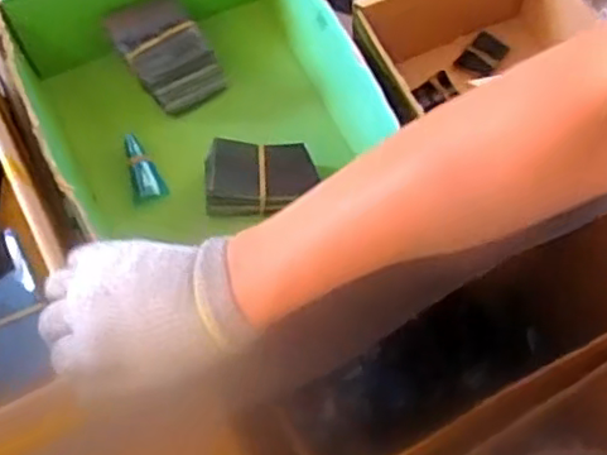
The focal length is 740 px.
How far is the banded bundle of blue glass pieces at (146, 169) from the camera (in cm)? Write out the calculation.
Edges: (132, 135), (148, 202)
Actual size ≈ 5.8 cm
Size in the image = √((148 - 132)² + (202 - 135)²) = 69 px
Depth = focal length × actual size / size in the image = 740 × 5.8 / 69 = 62.2 cm
